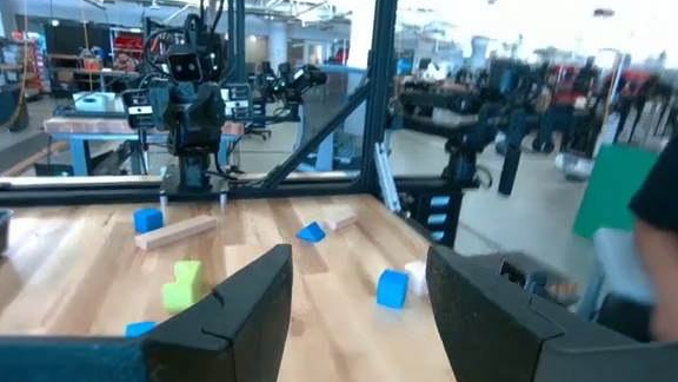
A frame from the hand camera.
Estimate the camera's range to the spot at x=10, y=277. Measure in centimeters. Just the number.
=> 44.1
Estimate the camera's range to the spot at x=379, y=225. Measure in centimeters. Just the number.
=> 67.2
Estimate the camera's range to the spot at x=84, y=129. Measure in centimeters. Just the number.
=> 161.5
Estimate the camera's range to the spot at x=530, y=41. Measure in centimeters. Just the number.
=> 377.8
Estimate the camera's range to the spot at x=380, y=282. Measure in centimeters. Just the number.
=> 44.3
